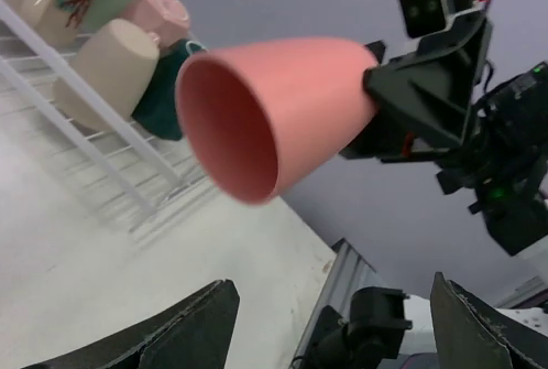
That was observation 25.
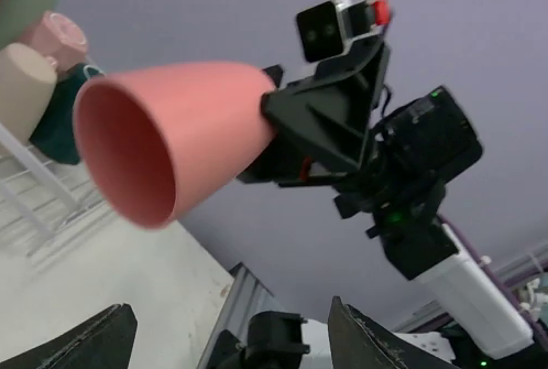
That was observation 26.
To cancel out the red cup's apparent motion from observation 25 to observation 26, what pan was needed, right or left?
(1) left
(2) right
(1) left

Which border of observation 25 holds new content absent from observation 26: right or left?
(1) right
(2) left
(2) left

